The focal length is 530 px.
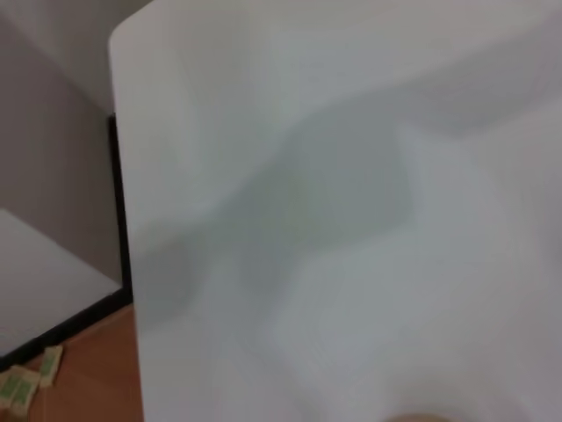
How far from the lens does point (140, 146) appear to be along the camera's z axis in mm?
448

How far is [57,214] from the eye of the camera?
1.15 meters

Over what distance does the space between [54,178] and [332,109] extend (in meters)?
0.99

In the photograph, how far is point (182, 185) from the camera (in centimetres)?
40.0

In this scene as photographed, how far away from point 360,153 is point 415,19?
118 millimetres

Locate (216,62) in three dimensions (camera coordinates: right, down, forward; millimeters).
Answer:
(-62, -131, 467)

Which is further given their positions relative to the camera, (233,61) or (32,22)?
(32,22)

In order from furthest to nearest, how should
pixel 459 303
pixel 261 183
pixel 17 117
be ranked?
pixel 17 117 → pixel 261 183 → pixel 459 303

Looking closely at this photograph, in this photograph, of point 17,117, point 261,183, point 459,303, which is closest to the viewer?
point 459,303

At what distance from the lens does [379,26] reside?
39.9cm

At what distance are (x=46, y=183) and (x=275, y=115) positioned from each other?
36.17 inches

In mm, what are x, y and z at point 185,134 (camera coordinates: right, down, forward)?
(-82, -63, 429)

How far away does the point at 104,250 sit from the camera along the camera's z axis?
1272 millimetres

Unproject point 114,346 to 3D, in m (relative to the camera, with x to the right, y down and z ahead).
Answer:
(-0.450, 0.351, 1.400)

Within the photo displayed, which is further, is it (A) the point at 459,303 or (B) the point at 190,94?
(B) the point at 190,94

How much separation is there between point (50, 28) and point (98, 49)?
0.392ft

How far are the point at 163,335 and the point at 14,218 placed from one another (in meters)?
0.83

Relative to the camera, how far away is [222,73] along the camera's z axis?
454 millimetres

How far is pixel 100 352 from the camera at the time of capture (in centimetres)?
140.9

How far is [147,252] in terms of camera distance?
0.38 m

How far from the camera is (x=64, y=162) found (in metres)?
1.25

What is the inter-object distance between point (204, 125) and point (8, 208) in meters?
0.76

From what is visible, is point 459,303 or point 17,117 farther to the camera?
point 17,117
